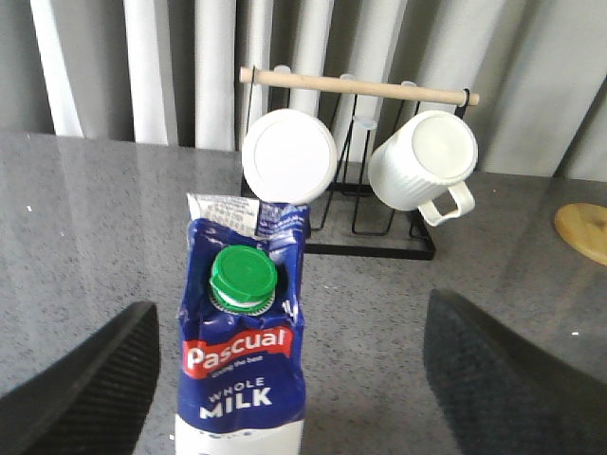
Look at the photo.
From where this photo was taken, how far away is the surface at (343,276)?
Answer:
Somewhere near 49.4 centimeters.
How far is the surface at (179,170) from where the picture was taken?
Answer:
61.4 centimeters, roughly.
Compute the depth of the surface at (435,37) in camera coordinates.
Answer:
Somewhere near 61.1 centimeters.
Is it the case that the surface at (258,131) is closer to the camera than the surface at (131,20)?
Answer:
yep
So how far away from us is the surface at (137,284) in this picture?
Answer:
The depth is 44.9 centimeters.
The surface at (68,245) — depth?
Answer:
The depth is 48.0 centimeters.
